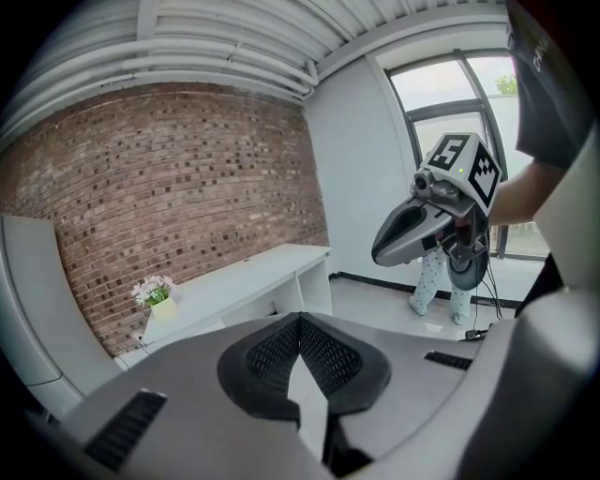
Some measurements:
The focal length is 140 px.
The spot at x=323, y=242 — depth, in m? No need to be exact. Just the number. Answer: 2.03
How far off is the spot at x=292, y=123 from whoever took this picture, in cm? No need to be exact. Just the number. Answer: 156
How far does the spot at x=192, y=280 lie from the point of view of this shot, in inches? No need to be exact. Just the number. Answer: 36
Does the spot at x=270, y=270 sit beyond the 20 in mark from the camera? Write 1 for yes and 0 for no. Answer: 1
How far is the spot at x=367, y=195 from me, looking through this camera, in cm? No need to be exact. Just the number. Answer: 153
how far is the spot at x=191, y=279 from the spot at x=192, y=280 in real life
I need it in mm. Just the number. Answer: 27
